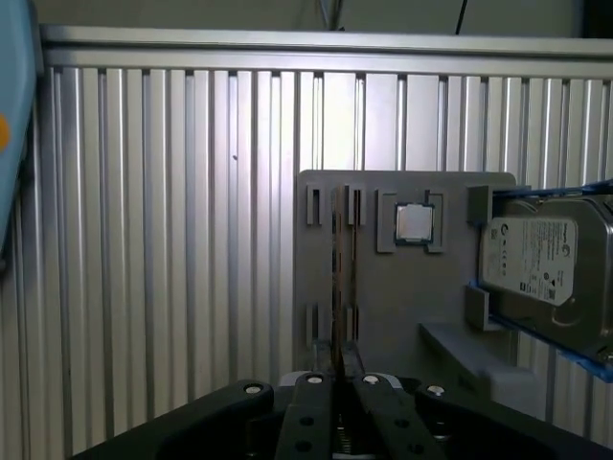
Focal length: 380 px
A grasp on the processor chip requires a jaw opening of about 3.4 cm.
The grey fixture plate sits 35.6 cm from the camera.
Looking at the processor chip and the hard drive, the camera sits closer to the hard drive.
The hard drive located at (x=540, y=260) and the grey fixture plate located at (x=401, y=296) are 12.4 cm apart.
